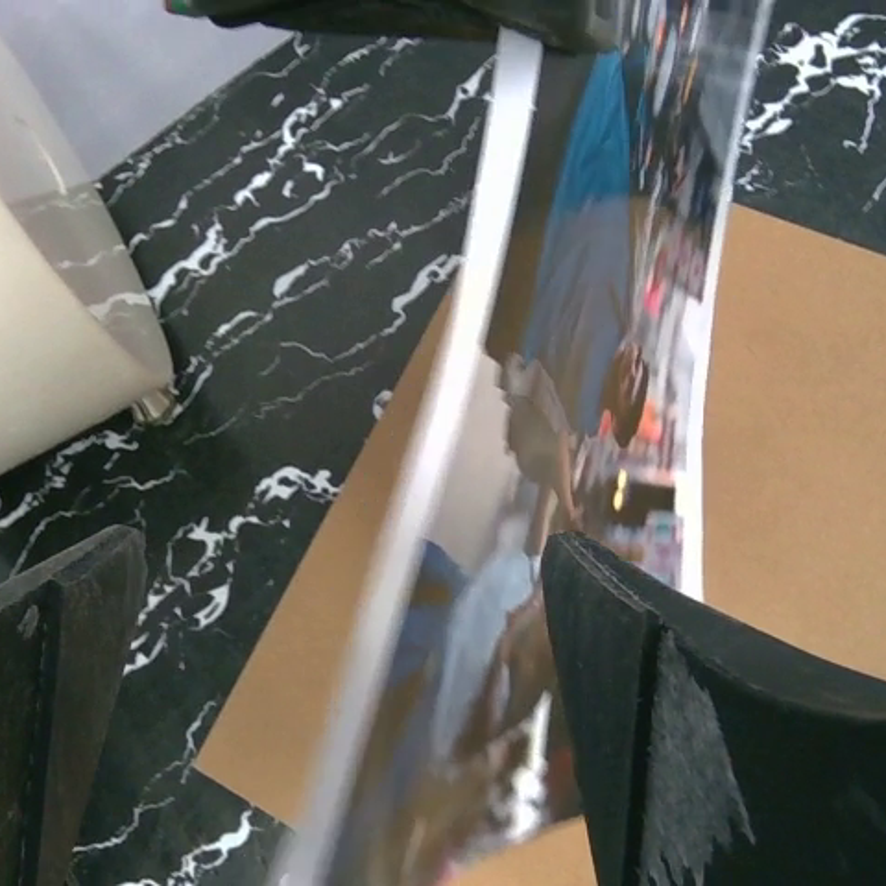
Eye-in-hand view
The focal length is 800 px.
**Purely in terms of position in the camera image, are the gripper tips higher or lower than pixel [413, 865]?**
higher

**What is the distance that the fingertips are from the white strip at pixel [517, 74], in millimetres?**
95

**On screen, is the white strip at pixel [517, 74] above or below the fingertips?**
above

